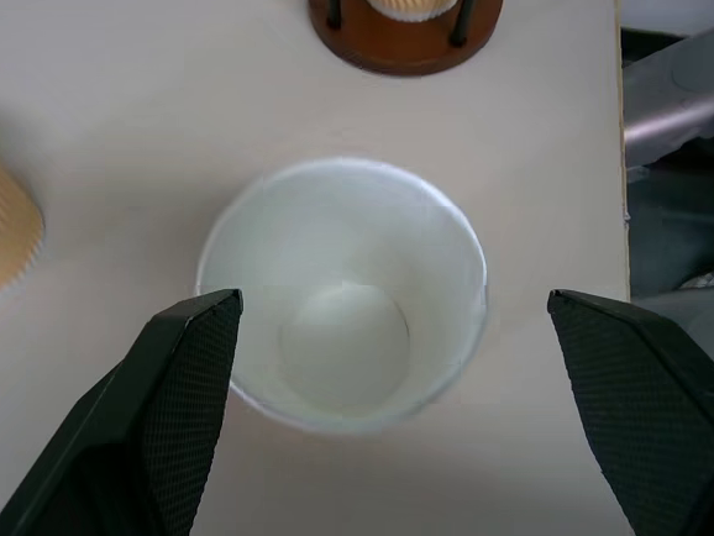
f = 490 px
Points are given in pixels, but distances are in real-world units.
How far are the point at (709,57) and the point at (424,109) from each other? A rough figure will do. Approximately 0.30 m.
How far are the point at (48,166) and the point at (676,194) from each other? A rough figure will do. Approximately 0.94 m.
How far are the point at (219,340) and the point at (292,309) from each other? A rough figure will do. Approximately 0.10 m.
